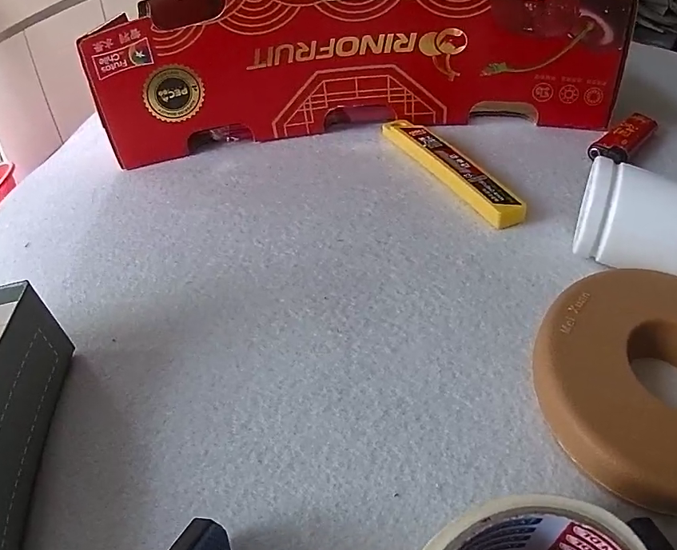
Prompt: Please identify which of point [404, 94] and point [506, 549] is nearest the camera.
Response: Point [506, 549]

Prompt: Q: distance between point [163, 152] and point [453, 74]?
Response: 16.0 centimetres

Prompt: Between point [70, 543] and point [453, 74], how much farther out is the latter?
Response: 12.5 centimetres

